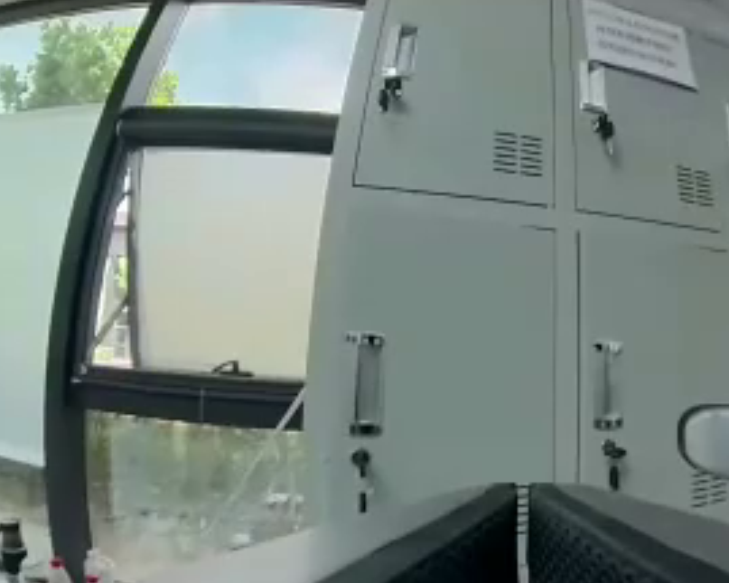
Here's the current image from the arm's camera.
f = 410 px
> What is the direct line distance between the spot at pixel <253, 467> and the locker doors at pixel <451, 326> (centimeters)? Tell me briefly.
Best guess: 106.9 centimetres.
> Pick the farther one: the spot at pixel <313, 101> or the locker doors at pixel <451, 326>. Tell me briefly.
Farther: the spot at pixel <313, 101>
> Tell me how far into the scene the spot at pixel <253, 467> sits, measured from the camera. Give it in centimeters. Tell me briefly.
I'd estimate 128.4 centimetres.
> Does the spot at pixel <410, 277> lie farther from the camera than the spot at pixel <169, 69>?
no
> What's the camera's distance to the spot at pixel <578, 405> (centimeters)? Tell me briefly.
About 43.0 centimetres from the camera.
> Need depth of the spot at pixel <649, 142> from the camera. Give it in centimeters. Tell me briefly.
Approximately 48.6 centimetres.
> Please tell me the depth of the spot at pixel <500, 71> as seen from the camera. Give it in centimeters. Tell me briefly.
Depth: 52.1 centimetres.
